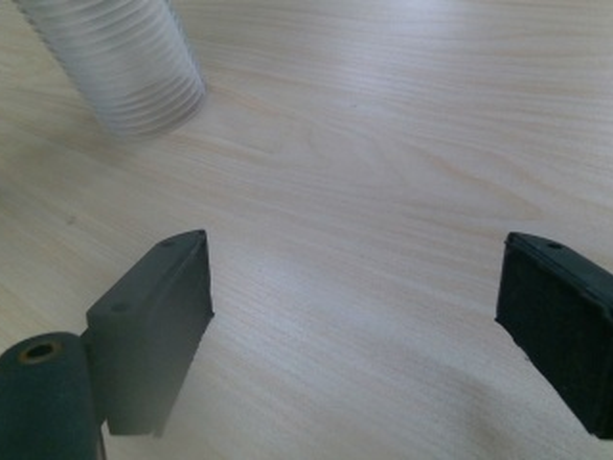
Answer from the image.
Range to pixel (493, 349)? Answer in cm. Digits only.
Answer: 13.5
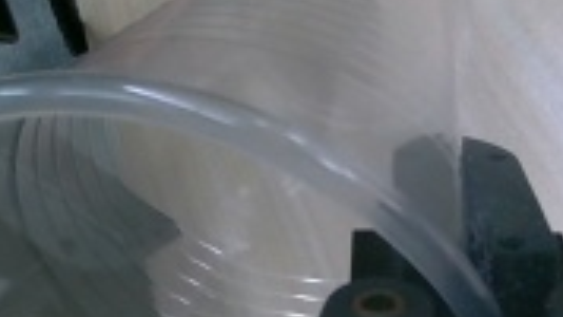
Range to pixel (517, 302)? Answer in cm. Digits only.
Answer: 7.9
